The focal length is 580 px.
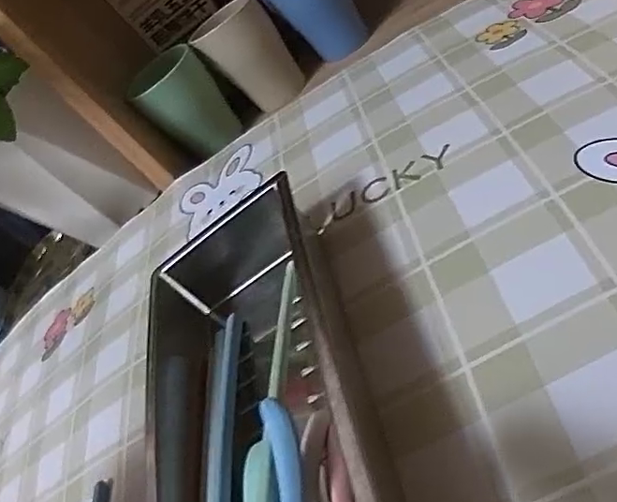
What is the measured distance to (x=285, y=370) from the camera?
0.26m

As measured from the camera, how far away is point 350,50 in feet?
1.75

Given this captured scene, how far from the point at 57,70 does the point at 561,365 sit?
0.42 meters

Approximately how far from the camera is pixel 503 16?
1.239 ft

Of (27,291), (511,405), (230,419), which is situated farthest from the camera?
(27,291)

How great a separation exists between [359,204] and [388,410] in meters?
0.13

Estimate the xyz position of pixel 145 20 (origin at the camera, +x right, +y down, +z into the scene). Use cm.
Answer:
(-18.9, -26.7, 60.7)

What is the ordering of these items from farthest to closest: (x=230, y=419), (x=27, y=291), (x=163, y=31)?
1. (x=27, y=291)
2. (x=163, y=31)
3. (x=230, y=419)

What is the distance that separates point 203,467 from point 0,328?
0.59 meters

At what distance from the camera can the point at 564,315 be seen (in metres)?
0.20

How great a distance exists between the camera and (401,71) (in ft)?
1.31

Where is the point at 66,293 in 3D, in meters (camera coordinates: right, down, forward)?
(-0.236, 0.031, 0.528)

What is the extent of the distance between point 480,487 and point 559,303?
0.245 ft

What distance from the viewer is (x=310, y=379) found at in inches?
9.91

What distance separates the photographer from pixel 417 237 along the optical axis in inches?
10.62

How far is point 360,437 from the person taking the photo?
172mm

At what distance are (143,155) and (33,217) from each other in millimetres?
152

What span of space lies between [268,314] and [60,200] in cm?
32.3

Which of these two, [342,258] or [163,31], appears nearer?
[342,258]

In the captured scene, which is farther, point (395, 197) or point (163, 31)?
point (163, 31)

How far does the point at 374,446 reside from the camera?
181 mm

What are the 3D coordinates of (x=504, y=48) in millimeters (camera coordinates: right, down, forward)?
(119, -136, 345)

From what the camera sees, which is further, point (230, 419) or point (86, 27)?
point (86, 27)
